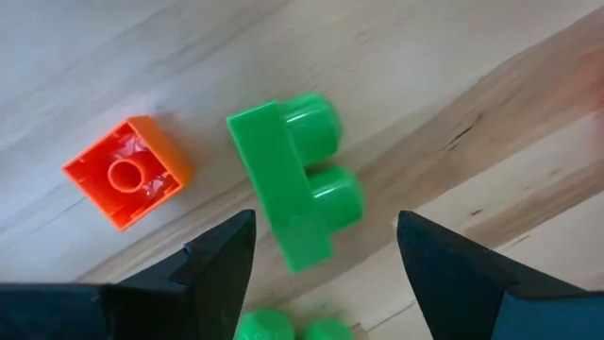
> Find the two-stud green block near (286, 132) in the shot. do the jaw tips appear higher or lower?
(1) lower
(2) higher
1
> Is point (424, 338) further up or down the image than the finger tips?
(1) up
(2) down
2
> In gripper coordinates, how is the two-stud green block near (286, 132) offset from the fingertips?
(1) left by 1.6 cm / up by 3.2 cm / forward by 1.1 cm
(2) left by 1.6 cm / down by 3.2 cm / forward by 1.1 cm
1
